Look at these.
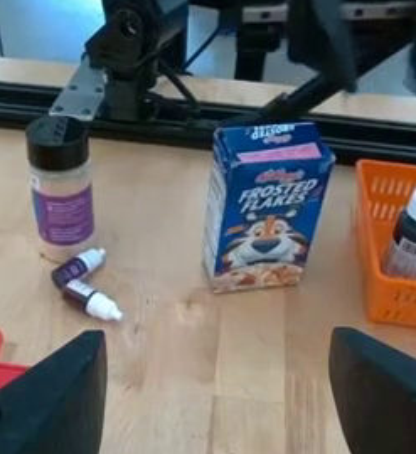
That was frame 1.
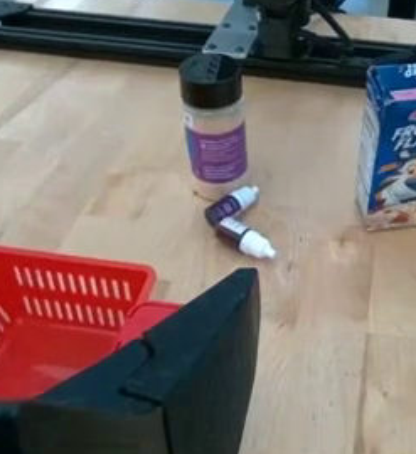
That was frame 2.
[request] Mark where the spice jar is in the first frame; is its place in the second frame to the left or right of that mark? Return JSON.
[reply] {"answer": "right"}
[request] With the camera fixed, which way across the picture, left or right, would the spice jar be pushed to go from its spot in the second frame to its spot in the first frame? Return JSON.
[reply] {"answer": "left"}
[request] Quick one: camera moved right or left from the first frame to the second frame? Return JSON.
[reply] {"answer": "left"}
